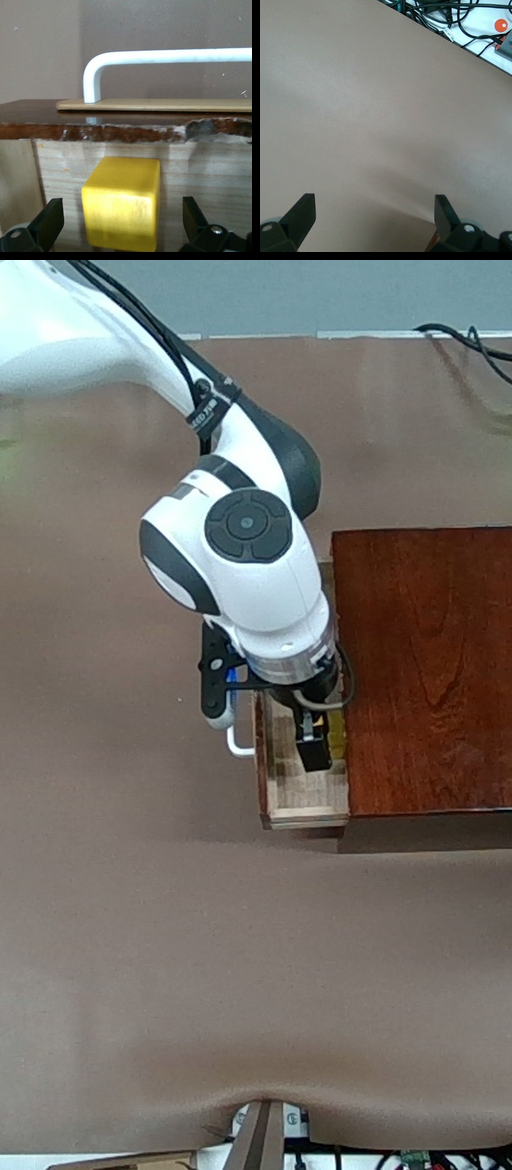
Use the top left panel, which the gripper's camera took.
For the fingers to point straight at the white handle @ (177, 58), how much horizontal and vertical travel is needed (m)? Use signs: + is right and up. 0.033, 0.103
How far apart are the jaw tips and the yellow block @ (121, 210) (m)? 0.033
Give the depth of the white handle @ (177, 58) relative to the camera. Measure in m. 0.111
